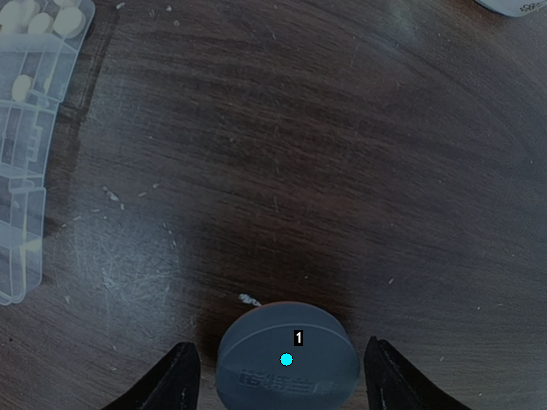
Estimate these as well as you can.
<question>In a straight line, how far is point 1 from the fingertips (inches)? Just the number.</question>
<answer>0.3</answer>
